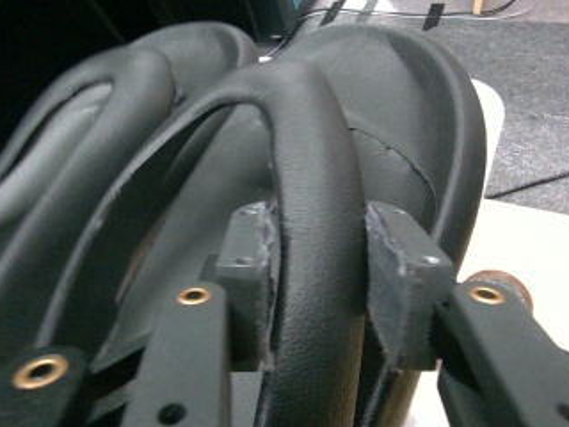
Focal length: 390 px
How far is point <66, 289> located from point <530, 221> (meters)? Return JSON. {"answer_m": 0.324}
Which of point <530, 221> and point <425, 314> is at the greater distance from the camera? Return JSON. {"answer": "point <530, 221>"}
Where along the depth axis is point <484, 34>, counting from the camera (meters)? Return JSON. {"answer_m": 1.264}
